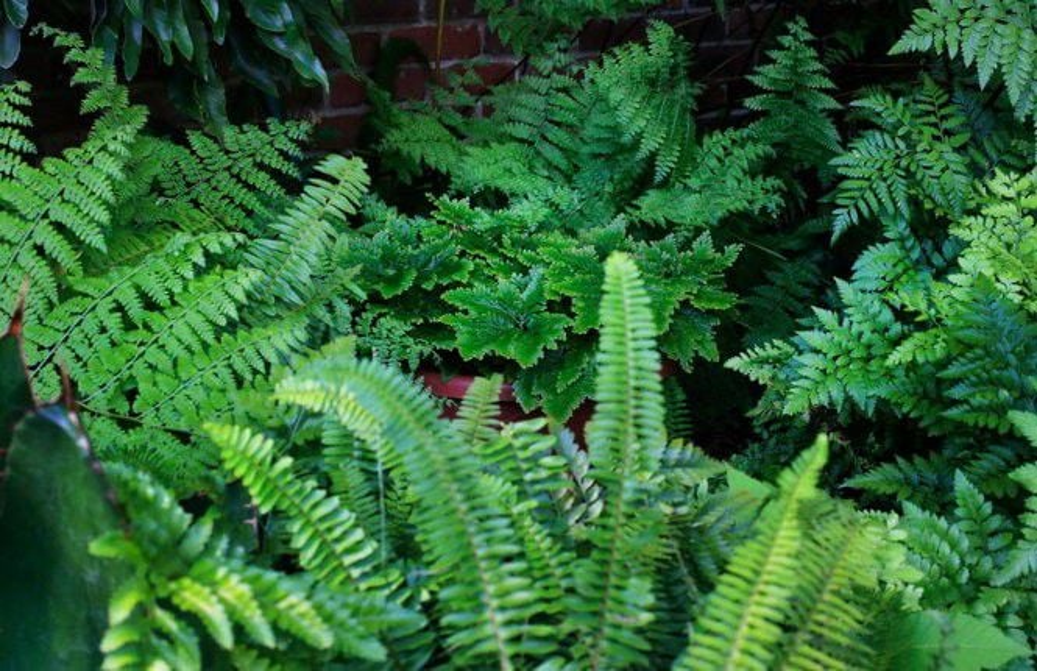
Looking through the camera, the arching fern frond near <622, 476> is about 1.59 meters away.
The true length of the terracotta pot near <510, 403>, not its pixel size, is 0.39 meters.
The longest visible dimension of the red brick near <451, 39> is 0.20 meters.
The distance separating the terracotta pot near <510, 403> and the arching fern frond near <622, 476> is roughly 0.93 meters.
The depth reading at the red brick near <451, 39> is 3.37 meters.
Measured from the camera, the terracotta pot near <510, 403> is 2.51 meters away.
